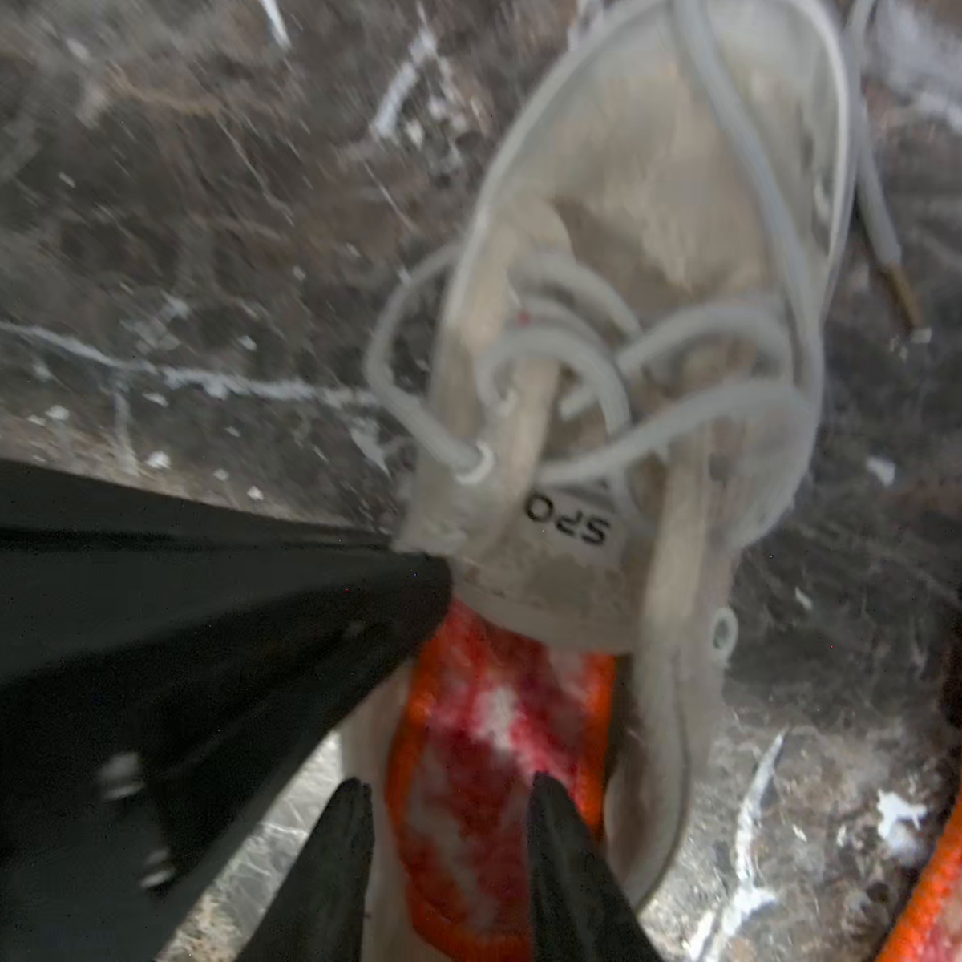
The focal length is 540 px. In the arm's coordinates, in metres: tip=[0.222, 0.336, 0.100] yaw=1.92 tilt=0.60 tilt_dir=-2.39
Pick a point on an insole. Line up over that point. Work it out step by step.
Insole: pixel (497, 708)
Going straight down, the gripper lands at: (489, 726)
Gap right in the image ≈ 0.001 m
Gap up in the image ≈ 0.004 m
Image right, in the arm's axes = (cos(yaw), sin(yaw)) = (cos(1.92), sin(1.92)) = (-0.342, 0.940)
Image up, in the arm's axes = (-sin(yaw), cos(yaw)) = (-0.940, -0.342)
Move = gap right × image right + gap up × image up = 0.001 × (-0.342, 0.940) + 0.004 × (-0.940, -0.342) = (-0.004, 0.000) m
Goal = tip + move = (0.222, 0.336) + (-0.004, 0.000) = (0.218, 0.336) m
Distance to move = √((-0.004)² + 0.000²) = 0.004 m
Lined up to begin with (within 0.02 m)? 0.004 < 0.02, so yes
